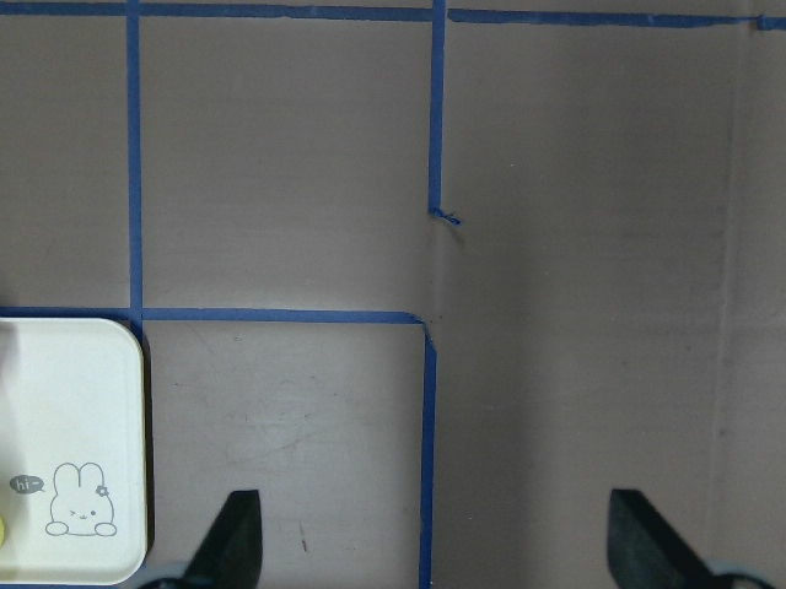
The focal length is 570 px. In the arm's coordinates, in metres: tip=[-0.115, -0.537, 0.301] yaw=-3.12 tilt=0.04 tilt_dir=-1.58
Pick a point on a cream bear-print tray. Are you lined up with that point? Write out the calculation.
Cream bear-print tray: pixel (71, 393)
Where the gripper would land: (411, 341)
Error right in the image: about -0.278 m
Error up in the image: about -0.040 m
Image right, in the arm's axes = (cos(yaw), sin(yaw)) = (cos(-3.12), sin(-3.12)) = (-1.000, -0.022)
Image up, in the arm's axes = (-sin(yaw), cos(yaw)) = (0.022, -1.000)
Move = error right * image right + error up * image up = -0.278 * (-1.000, -0.022) + (-0.040) * (0.022, -1.000) = (0.277, 0.046) m
Goal = tip + move = (-0.115, -0.537) + (0.277, 0.046) = (0.162, -0.491) m
Distance to move = sqrt(0.277^2 + 0.046^2) = 0.281 m
Lined up (within 0.02 m)? 0.281 >= 0.02, so no
